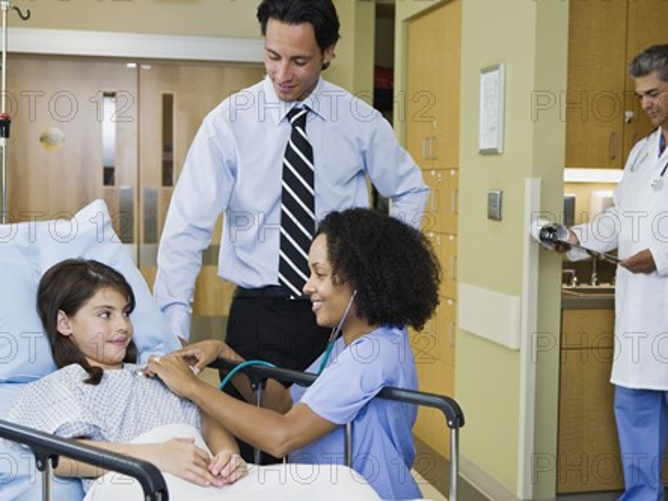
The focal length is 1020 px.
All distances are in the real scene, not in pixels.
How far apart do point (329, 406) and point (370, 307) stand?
0.76 ft

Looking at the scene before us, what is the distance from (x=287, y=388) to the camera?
2.54 metres

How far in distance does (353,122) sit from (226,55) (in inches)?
150

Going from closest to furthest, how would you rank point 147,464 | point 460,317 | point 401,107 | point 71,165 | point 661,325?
point 147,464
point 661,325
point 460,317
point 401,107
point 71,165

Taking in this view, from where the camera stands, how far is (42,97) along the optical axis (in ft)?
20.4

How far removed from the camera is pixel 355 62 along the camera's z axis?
5.99m

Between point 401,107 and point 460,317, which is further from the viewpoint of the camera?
point 401,107

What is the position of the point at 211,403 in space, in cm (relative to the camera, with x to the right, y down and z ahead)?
(-24, 30, 200)

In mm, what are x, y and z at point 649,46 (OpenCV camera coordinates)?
(1258, -816, 4035)

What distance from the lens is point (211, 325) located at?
6512 mm

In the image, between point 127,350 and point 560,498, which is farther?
point 560,498

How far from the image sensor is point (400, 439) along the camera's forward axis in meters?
2.16

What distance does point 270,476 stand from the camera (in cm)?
190

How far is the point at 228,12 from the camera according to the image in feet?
20.8

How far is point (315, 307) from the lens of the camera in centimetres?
215

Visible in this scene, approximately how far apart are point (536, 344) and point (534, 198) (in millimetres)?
549

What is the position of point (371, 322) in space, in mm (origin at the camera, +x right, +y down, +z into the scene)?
(79, 151, 2139)

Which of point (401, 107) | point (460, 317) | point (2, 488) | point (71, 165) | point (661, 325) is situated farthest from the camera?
point (71, 165)

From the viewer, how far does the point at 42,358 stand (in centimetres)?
227

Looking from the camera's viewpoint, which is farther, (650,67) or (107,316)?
(650,67)

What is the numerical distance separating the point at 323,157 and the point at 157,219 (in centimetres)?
394

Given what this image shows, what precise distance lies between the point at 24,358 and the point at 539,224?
197cm

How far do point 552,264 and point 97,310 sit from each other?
2.03 metres
